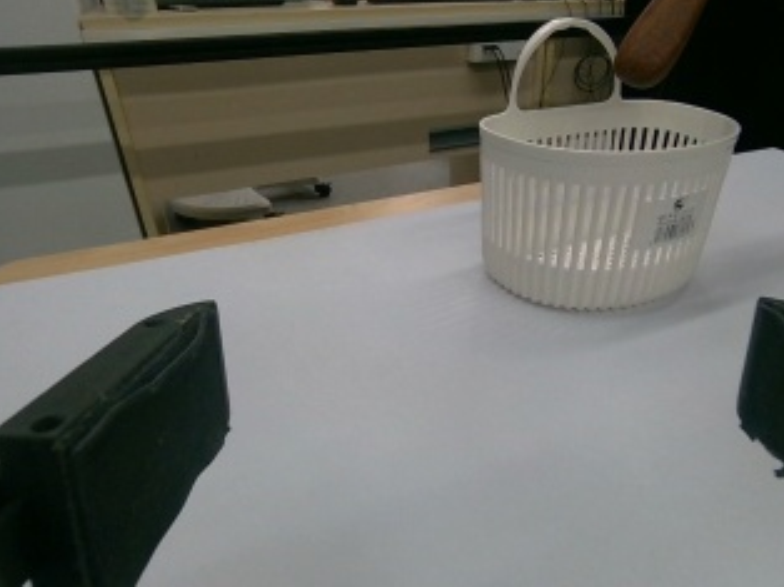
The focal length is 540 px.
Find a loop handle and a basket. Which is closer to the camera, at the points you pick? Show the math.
Loop handle: pixel (568, 51), depth: about 159.8 cm
Basket: pixel (607, 206), depth: about 29.3 cm
Depths: 29.3 < 159.8
Closer: basket
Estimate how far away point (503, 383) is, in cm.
27.6
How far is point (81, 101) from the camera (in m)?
1.169
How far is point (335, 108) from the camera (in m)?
1.438
